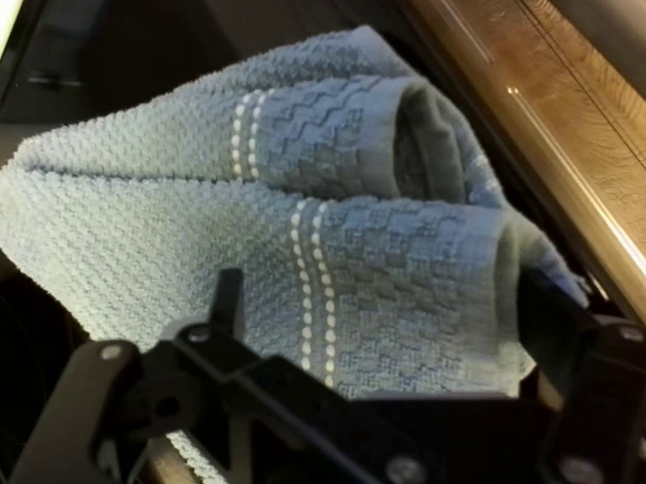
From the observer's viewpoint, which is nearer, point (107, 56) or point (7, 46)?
point (107, 56)

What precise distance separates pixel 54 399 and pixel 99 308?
0.115 m

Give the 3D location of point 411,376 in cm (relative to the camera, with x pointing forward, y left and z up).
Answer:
(16.6, -2.9, -4.5)

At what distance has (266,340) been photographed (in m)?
0.181

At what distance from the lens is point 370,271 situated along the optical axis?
0.525 feet

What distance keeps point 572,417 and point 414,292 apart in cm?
7.5

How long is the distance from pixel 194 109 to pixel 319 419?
13.5 cm

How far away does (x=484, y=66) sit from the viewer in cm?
22.1

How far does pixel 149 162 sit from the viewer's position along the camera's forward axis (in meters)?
0.191

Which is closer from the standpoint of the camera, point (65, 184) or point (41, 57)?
point (65, 184)

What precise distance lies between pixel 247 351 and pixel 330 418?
0.032 m

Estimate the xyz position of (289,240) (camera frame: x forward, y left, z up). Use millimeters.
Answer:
(168, 12, 0)

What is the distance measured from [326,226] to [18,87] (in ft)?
0.842

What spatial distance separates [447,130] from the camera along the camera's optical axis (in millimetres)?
162

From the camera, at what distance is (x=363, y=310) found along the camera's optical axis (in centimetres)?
16.7

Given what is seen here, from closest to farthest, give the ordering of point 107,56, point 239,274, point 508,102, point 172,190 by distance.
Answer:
point 239,274
point 172,190
point 508,102
point 107,56

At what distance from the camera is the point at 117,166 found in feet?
0.647

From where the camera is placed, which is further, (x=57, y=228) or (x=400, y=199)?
(x=57, y=228)

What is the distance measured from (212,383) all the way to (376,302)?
0.076 metres

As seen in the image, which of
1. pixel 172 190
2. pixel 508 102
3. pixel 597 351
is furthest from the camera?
pixel 508 102

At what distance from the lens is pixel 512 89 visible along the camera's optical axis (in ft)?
0.771

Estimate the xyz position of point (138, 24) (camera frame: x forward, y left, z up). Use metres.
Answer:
(0.234, 0.089, 0.106)

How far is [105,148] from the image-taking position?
19.9cm
